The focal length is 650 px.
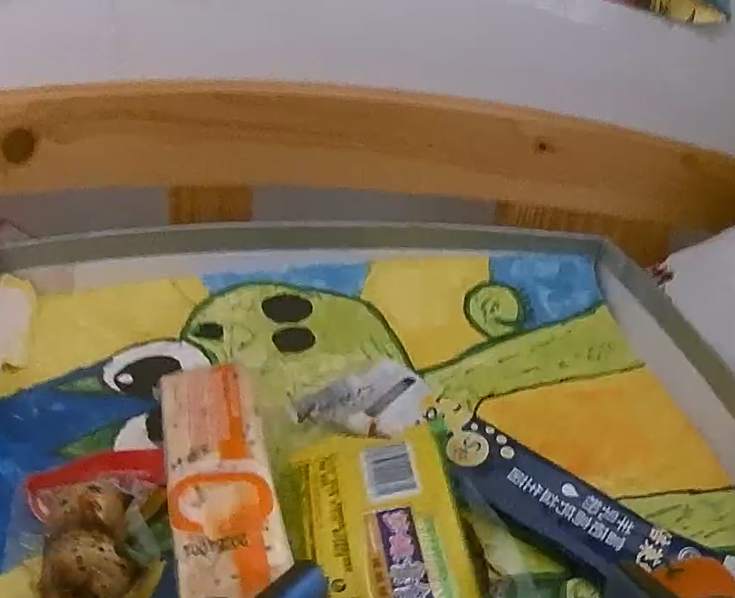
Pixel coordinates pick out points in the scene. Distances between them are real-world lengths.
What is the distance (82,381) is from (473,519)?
0.18m

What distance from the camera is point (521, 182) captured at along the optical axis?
35.4cm

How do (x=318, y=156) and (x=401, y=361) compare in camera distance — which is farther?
(x=318, y=156)

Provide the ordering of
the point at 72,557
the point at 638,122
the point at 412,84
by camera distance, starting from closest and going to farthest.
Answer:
1. the point at 72,557
2. the point at 412,84
3. the point at 638,122

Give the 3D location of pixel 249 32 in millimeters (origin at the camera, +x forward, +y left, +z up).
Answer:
(359, 74, 162)

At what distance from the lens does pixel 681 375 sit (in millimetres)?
288

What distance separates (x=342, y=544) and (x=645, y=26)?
0.40 m

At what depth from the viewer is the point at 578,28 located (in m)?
0.39

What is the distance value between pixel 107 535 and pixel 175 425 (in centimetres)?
4.7

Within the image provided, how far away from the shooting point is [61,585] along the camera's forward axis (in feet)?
0.52

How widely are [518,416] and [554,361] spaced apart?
0.158 ft

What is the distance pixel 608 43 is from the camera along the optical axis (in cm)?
39.6

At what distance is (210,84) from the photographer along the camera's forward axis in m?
0.31

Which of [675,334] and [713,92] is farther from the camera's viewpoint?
[713,92]

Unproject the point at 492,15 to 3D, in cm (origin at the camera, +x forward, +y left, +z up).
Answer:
(37.8, -7.2, 18.5)

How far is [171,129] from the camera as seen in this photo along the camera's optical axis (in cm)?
31.0

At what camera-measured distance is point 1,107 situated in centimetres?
28.4

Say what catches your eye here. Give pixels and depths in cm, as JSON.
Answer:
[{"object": "wooden rail", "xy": [288, 136], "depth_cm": 32.4}, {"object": "yellow pack", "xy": [400, 578], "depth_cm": 17.5}, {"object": "grey tray", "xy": [288, 244], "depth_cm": 33.6}, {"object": "orange-and-white pack", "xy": [221, 482], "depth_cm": 19.0}, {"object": "small silver wrapper", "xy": [358, 406], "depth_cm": 25.5}, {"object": "dark blue pack", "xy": [573, 508], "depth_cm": 21.4}]
